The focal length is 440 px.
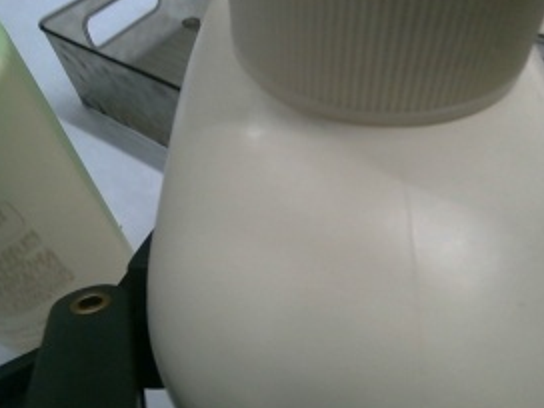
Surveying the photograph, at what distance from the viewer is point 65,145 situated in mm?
166

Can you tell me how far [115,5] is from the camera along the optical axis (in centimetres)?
47.5

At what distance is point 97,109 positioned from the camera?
14.61 inches

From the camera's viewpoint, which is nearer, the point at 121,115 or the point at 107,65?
the point at 107,65

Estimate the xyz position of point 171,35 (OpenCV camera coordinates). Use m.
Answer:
(-0.096, -0.162, 0.419)

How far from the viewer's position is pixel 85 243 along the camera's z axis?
0.184 meters

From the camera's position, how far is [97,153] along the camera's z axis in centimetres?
34.9

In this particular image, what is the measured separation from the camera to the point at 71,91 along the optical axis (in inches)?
15.42

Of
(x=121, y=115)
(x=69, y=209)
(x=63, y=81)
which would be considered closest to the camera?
(x=69, y=209)

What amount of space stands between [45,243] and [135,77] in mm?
163

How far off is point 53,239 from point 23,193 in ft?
0.087

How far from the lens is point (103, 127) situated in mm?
365

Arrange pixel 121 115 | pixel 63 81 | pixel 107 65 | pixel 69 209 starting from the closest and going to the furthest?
pixel 69 209
pixel 107 65
pixel 121 115
pixel 63 81

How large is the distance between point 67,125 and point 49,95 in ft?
0.145

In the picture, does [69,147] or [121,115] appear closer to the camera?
[69,147]

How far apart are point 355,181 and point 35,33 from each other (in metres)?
0.487

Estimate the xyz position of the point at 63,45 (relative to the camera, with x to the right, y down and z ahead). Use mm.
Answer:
(-150, -115, 319)

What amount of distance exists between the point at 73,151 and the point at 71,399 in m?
0.132

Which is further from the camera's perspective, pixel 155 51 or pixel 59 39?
pixel 155 51

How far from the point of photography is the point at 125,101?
32.9 centimetres

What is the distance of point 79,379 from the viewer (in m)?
0.066

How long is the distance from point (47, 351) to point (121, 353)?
0.012m

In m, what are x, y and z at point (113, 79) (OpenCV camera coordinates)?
(-0.112, -0.089, 0.312)
